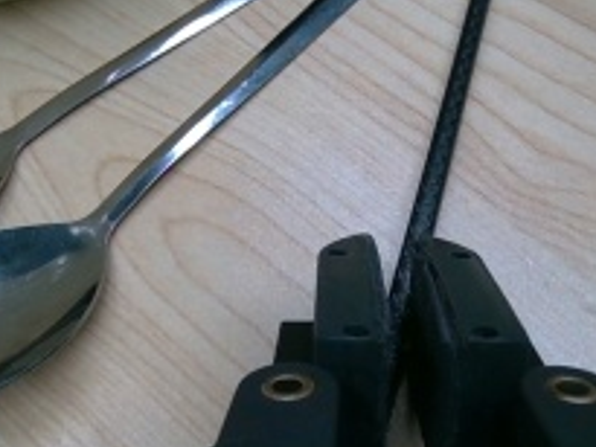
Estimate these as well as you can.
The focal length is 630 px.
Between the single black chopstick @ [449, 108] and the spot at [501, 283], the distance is 42 millimeters.
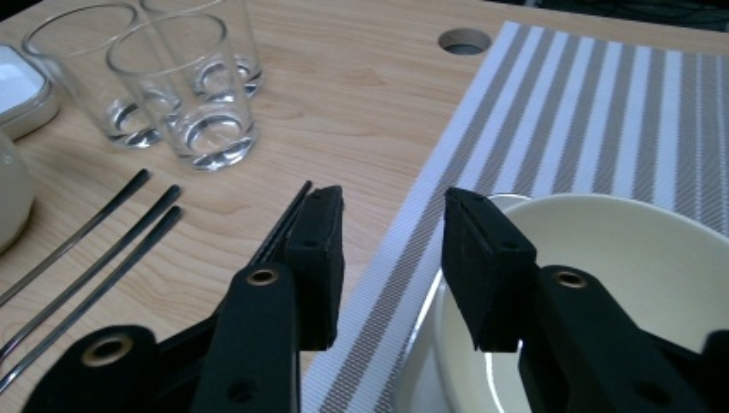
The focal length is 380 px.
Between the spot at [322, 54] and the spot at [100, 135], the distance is 207 millimeters.
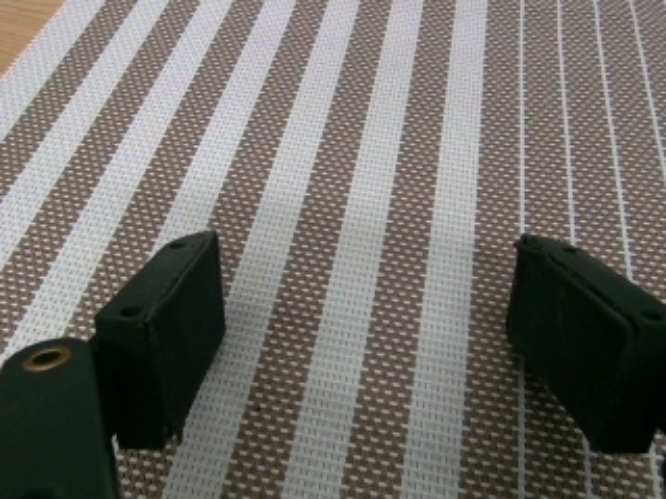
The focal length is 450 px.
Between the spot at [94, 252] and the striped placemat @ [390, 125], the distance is 89 millimeters.
